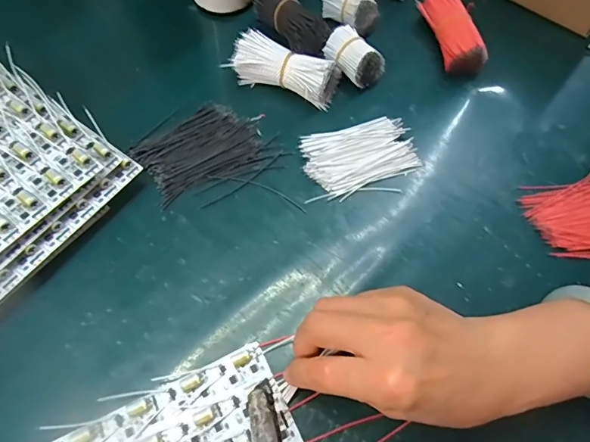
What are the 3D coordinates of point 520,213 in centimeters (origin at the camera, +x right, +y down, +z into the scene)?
(18.2, -0.6, 35.3)

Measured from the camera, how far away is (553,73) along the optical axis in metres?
0.414

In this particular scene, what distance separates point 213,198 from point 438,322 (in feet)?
0.640

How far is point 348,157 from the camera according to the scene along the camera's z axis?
0.366m

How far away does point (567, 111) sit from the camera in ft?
1.302

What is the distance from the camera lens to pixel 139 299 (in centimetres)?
31.5

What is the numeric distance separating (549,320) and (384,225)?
0.130m

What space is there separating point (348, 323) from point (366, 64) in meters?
0.244

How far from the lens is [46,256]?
0.308 meters

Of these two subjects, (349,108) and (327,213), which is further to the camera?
(349,108)

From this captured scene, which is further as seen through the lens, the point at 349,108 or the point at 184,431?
the point at 349,108

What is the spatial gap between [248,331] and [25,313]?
0.155m

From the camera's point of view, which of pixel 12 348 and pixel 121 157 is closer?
pixel 12 348

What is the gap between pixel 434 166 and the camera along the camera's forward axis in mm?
371

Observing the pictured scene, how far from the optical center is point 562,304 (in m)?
0.268

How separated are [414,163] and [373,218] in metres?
0.063

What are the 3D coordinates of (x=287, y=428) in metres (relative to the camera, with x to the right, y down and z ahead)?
(-0.005, 0.132, 0.279)

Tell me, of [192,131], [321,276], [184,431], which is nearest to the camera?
[184,431]

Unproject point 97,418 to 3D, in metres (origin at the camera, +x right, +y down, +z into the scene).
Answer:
(-0.124, 0.124, 0.277)

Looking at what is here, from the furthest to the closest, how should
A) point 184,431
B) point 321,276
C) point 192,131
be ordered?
point 192,131 > point 321,276 > point 184,431

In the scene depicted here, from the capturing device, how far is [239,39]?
38.6cm

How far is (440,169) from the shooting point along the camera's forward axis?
369 mm

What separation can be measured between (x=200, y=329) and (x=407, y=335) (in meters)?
0.149
